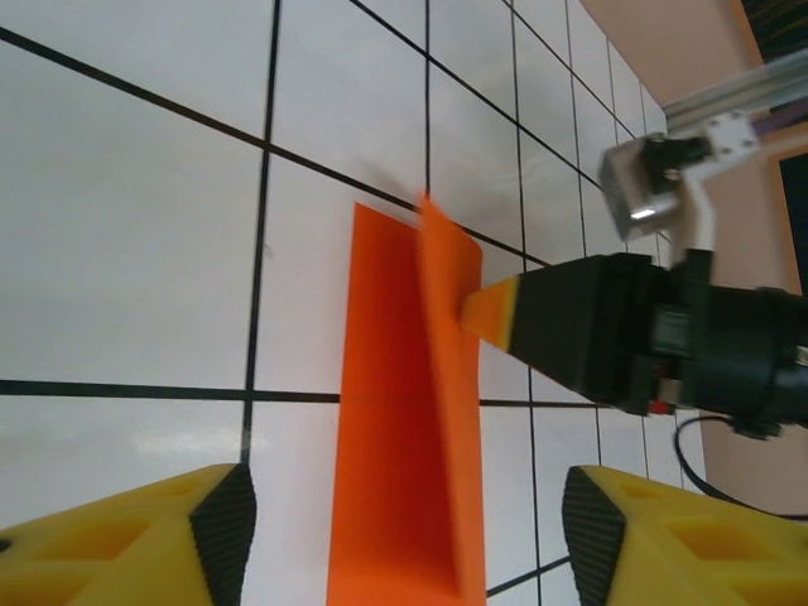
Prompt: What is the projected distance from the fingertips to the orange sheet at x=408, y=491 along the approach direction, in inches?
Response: 4 in.

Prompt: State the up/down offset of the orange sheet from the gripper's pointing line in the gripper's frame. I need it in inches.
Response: 4 in down.

